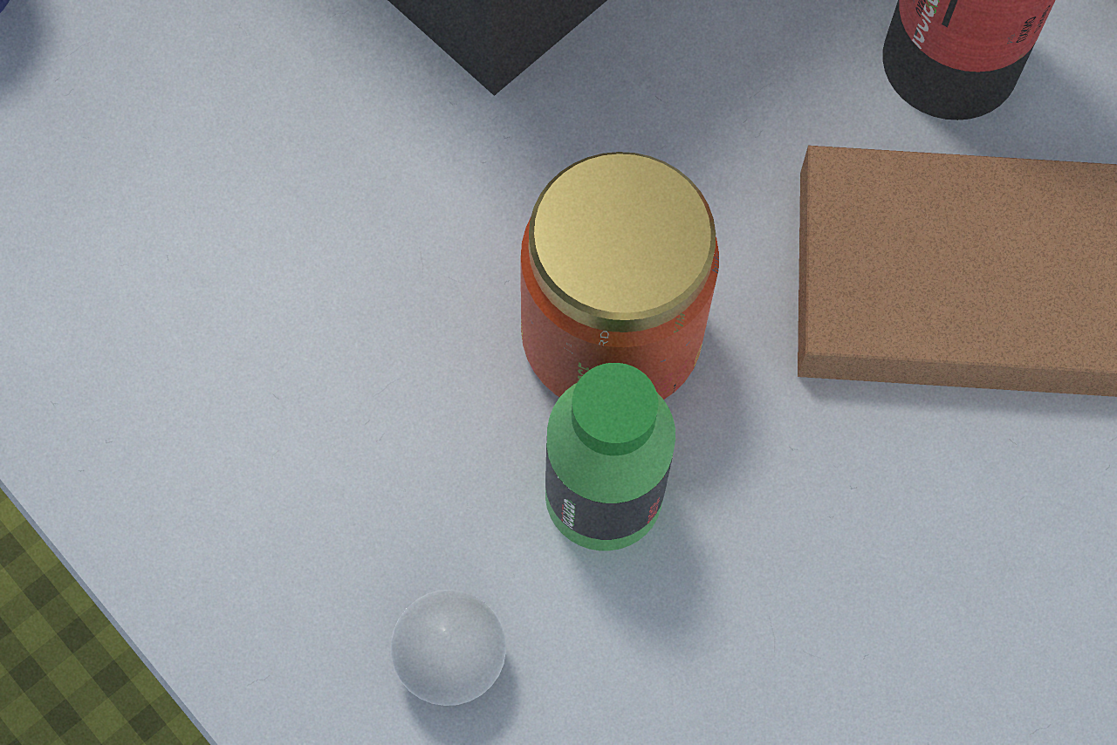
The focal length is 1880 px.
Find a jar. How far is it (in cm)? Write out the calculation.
Location: (617, 271)
Endpoints: (521, 273), (717, 276)
Apparent size = √((717 - 521)² + (276 - 273)²) = 196 px
Actual size ≈ 7.2 cm
Distance from the camera = focal length × actual size / apparent size = 1880 × 7.2 / 196 = 69.1 cm
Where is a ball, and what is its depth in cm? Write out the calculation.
Location: (448, 647)
Endpoints: (448, 590), (448, 705)
Apparent size = 705 - 590 = 115 px
Actual size ≈ 4.2 cm
Distance from the camera = focal length × actual size / apparent size = 1880 × 4.2 / 115 = 68.7 cm
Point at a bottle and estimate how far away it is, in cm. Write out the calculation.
Location: (608, 457)
Endpoints: (547, 454), (671, 458)
Apparent size = √((671 - 547)² + (458 - 454)²) = 124 px
Actual size ≈ 4.5 cm
Distance from the camera = focal length × actual size / apparent size = 1880 × 4.5 / 124 = 68.2 cm
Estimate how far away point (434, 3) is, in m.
0.79
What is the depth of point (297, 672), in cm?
71.8
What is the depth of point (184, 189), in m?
0.80
